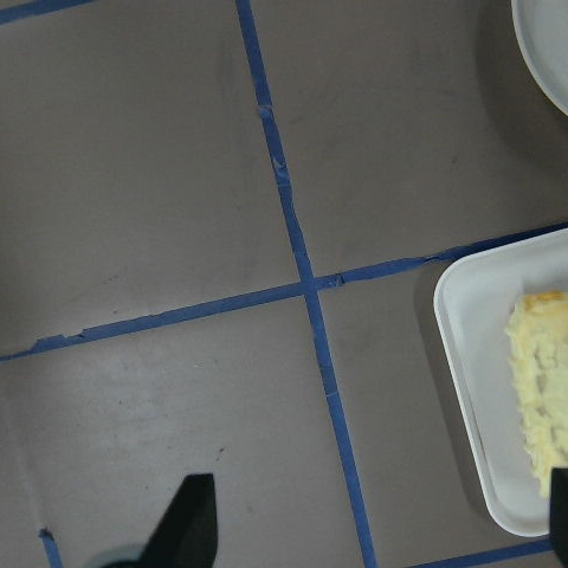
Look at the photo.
Query: Give me the side offset to the bread, measured from the fingertips. Measure in cm. No need to be exact.
Result: right: 14
Query: Tell me how much farther the gripper must advance to line up with the bread. Measure in cm. No need to be exact. Just the number.
Result: 21
